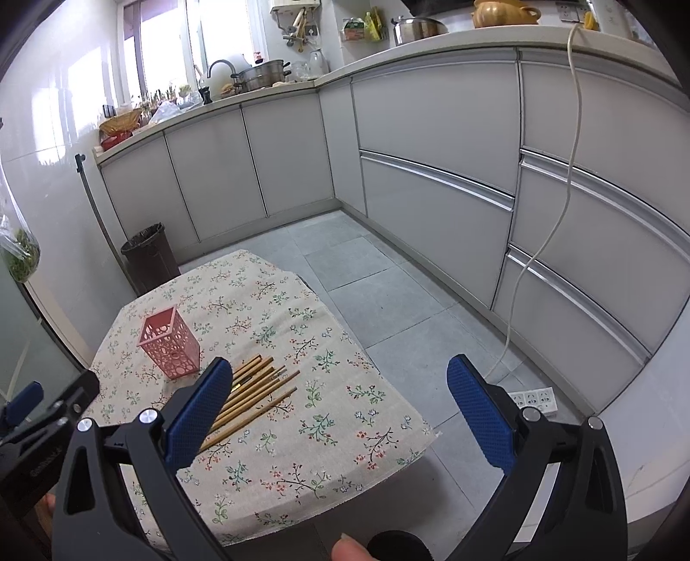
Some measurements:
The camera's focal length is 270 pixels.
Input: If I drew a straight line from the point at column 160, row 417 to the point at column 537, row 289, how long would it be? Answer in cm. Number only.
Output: 64.1
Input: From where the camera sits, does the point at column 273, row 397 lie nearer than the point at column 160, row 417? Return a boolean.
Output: False
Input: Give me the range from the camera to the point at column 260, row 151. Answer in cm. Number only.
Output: 118.8
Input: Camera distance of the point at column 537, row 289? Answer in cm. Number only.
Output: 47.1
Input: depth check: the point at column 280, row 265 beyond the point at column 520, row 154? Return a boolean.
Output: True
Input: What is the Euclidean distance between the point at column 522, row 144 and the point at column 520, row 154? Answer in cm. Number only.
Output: 2.4
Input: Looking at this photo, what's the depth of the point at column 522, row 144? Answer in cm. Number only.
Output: 37.3
